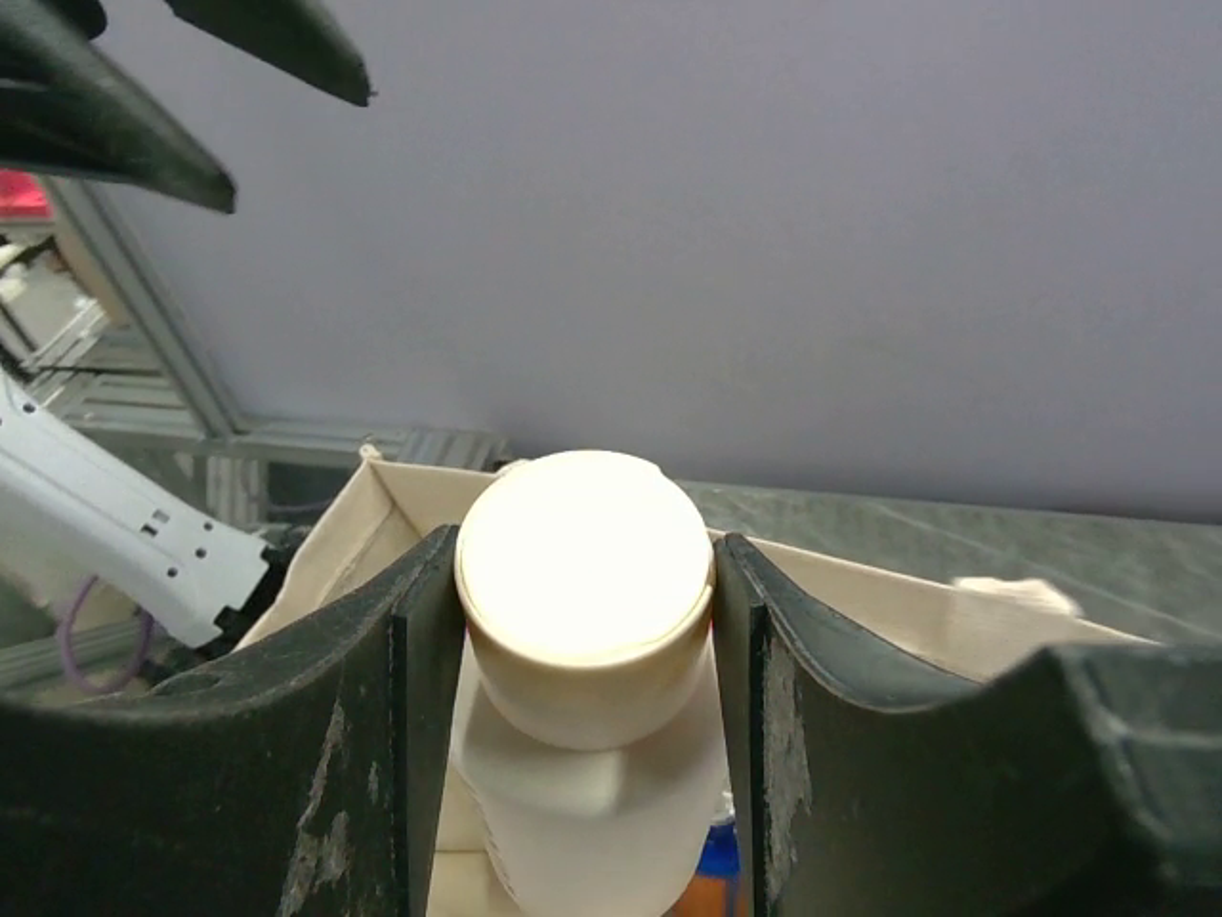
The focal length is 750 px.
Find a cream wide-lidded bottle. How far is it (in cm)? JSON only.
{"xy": [587, 744], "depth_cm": 13.3}
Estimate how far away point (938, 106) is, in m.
0.462
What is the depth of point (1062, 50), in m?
0.430
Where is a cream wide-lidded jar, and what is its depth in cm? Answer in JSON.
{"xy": [583, 558], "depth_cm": 12.9}
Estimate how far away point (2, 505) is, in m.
0.393
